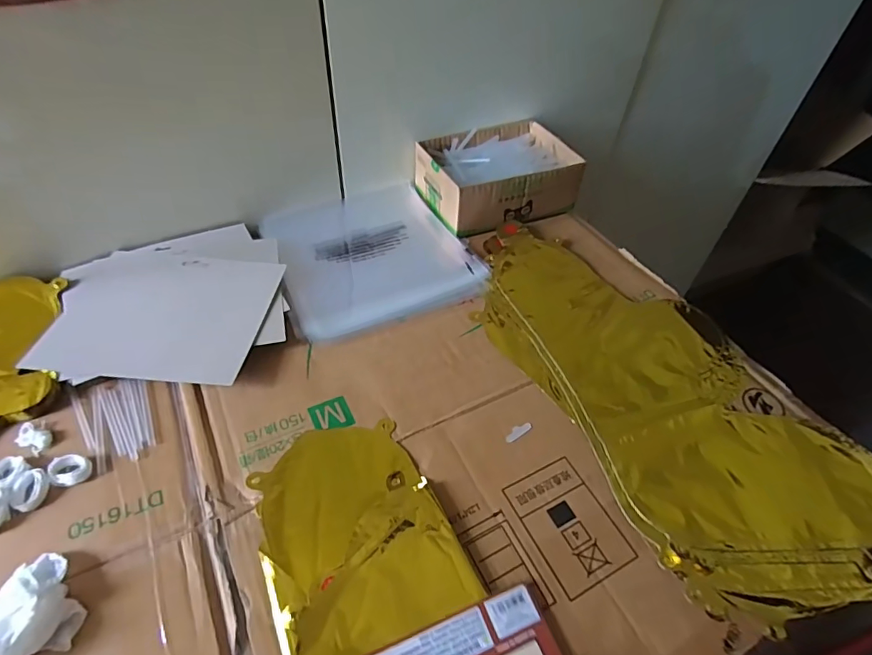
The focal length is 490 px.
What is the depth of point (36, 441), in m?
0.393
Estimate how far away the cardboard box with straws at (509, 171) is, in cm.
65.1
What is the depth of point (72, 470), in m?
0.371
